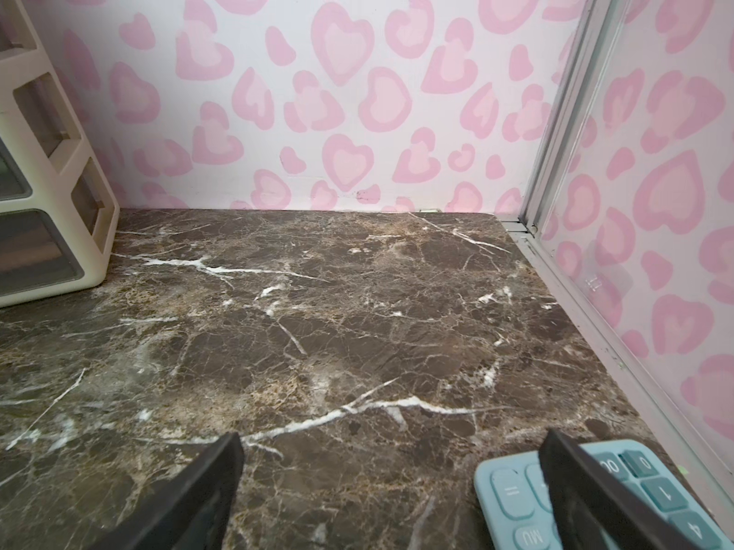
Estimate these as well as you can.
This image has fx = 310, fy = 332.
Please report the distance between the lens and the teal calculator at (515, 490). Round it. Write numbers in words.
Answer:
Seventeen centimetres.
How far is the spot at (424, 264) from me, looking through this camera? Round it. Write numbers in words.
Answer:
Thirty-six centimetres.
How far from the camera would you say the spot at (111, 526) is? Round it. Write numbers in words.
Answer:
Seventeen centimetres.
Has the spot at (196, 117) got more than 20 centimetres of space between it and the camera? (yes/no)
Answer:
Yes.
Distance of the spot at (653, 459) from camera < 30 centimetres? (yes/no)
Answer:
Yes.
